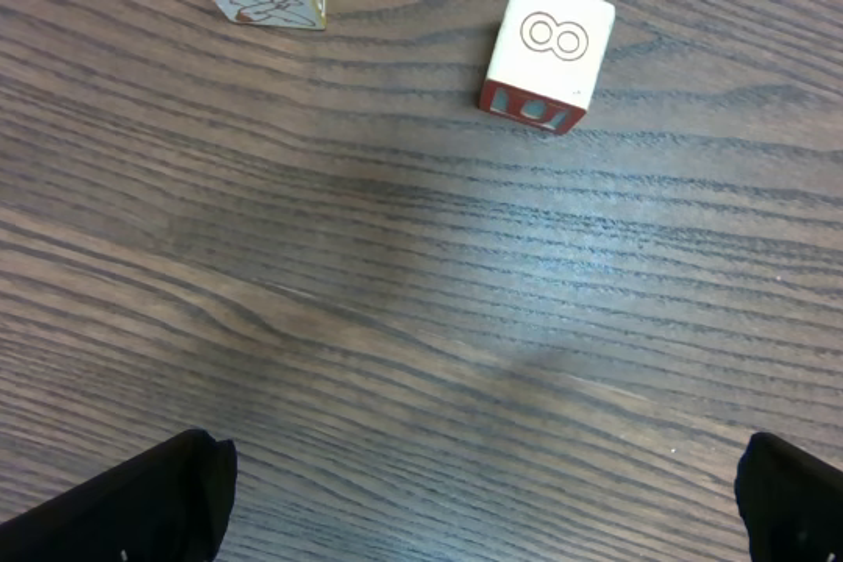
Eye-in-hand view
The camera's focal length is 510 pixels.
Operator: What vertical jog, in the end effector's frame, puts the fingertips in line with the cube at (553, 36)? Reply in plain English.
Robot: On the wrist cam picture, the cube at (553, 36) is away from where the fingers aim, vertically, by 7.2 cm up.
Operator: I need to line up with the cube at (553, 36). How far sideways? Reply in plain English.
Robot: The side-to-side move that centers the gripper on the cube at (553, 36) is 2.5 cm right.
Operator: If the hand keeps moving straight where it points, how far until the fingertips are level with the cube at (553, 36)? Reply in plain English.
Robot: Along the gripper's pointing direction, the cube at (553, 36) lies ahead of the fingertips by 8.7 cm.
